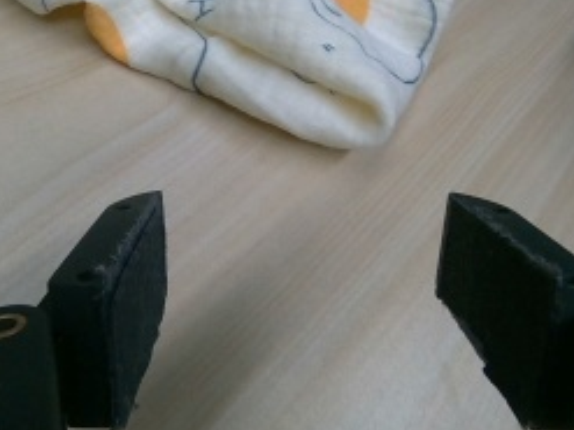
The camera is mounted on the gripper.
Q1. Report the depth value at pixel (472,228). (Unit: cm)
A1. roughly 9.3 cm

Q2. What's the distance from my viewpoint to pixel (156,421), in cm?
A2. roughly 13.1 cm

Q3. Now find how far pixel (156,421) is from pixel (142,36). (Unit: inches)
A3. roughly 4.9 in

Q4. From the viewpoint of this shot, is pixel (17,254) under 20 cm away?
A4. yes

